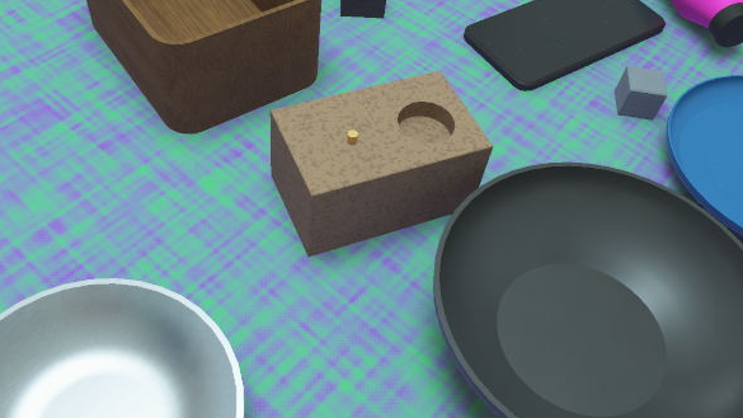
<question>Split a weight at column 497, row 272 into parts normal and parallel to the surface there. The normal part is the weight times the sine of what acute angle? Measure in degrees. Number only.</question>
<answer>60</answer>
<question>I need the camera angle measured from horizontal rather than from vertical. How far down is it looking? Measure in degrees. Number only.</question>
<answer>52</answer>
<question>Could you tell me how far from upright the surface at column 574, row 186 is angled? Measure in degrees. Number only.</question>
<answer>29</answer>
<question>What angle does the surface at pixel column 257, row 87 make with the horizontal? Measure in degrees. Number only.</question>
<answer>90</answer>
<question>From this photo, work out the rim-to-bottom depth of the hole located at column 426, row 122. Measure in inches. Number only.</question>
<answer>0.5</answer>
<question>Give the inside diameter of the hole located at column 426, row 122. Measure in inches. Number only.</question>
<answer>1.3</answer>
